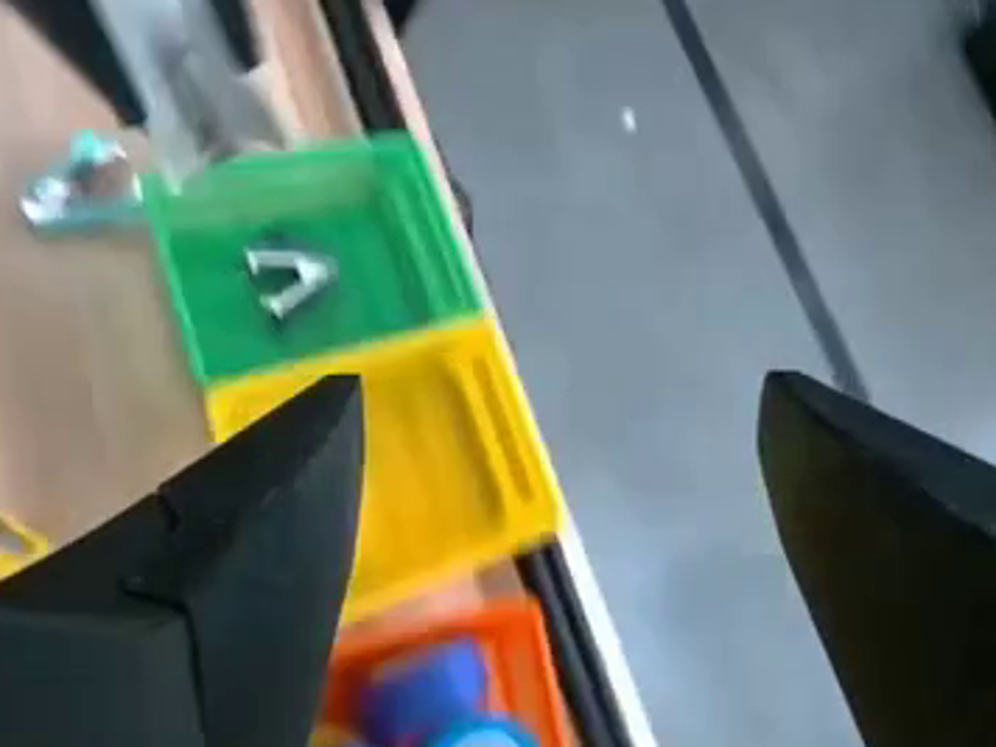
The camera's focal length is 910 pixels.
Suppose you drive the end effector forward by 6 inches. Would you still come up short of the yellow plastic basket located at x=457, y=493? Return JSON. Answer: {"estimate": true}
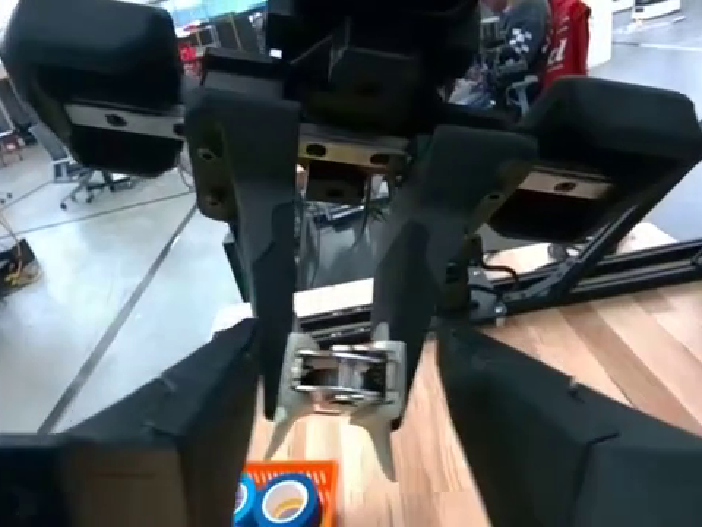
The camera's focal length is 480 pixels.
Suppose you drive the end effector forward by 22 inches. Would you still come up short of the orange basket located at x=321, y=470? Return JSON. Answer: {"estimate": false}
